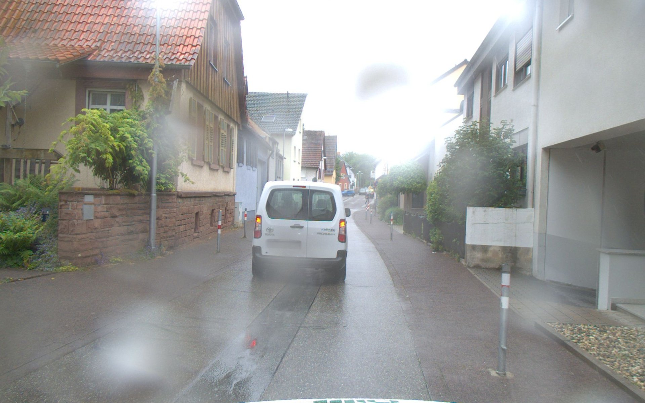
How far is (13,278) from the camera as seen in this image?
873 centimetres

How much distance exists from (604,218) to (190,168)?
33.3 ft

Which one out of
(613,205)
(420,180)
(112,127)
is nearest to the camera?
(112,127)

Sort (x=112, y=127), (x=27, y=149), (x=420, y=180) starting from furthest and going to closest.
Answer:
1. (x=420, y=180)
2. (x=27, y=149)
3. (x=112, y=127)

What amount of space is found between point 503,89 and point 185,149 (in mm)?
9461

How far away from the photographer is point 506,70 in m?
16.6

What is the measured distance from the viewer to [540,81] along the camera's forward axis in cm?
1260

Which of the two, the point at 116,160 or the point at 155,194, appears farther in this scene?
the point at 155,194

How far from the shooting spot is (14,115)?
11554 mm

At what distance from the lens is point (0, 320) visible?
6031mm

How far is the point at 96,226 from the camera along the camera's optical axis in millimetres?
10022

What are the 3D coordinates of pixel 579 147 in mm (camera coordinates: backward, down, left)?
(-11909, -1056, -5538)

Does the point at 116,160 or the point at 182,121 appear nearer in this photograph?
the point at 116,160

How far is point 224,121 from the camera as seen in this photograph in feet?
60.6

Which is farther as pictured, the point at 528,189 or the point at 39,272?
the point at 528,189

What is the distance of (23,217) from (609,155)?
12257 millimetres

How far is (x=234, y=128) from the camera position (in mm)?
20650

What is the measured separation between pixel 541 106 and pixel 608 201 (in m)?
2.50

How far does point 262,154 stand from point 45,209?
2319 centimetres

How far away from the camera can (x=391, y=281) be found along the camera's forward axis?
10.2 meters

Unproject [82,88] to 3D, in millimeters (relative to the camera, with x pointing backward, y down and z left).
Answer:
(-13008, -2519, 5884)

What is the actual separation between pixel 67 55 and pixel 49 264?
14.8 ft

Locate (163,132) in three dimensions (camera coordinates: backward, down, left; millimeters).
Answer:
(-11641, -1341, 3533)
